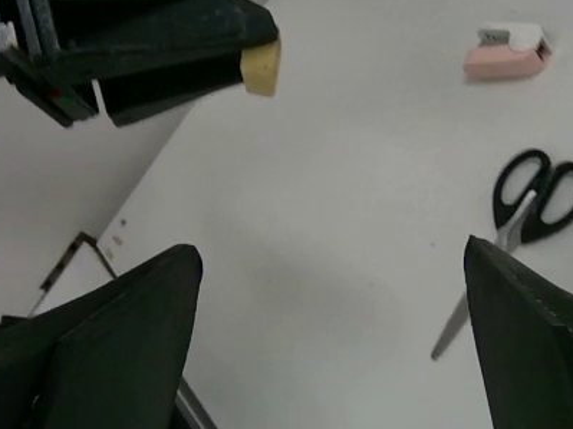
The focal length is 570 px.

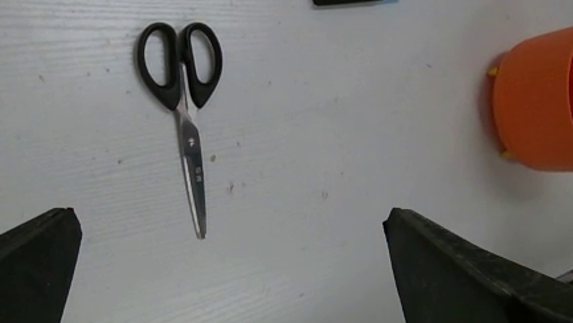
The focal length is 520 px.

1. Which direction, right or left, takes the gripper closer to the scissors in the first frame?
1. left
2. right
2. right
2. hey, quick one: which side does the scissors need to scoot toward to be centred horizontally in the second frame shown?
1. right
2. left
1. right
